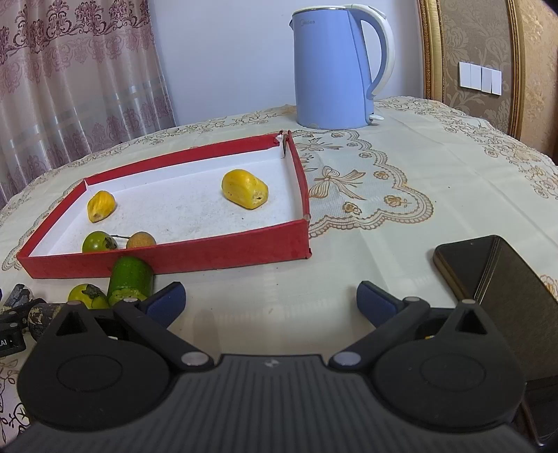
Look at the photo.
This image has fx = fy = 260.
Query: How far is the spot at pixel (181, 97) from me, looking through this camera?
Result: 122.3 cm
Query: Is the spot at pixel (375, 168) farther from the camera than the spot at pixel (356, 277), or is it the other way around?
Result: the spot at pixel (375, 168)
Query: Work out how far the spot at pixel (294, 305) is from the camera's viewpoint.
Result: 15.6 cm
